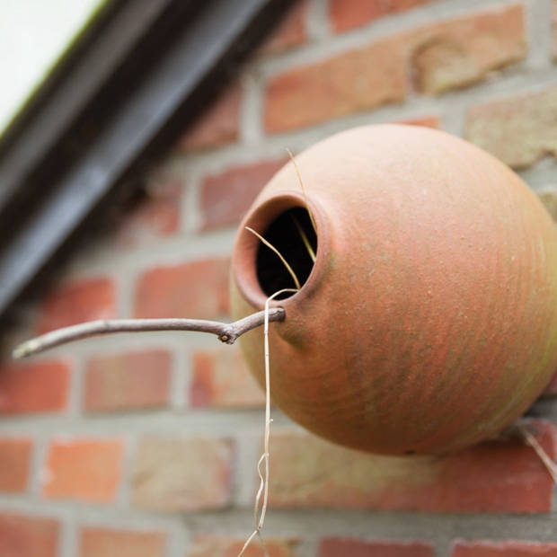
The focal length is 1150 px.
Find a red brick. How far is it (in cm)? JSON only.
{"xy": [412, 475], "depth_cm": 80.0}
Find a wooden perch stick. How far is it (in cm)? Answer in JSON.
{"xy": [144, 326], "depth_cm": 55.1}
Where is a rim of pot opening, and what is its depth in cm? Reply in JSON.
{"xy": [254, 244], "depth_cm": 66.0}
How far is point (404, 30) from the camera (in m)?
0.870
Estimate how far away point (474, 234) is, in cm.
63.6
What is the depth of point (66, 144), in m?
0.969
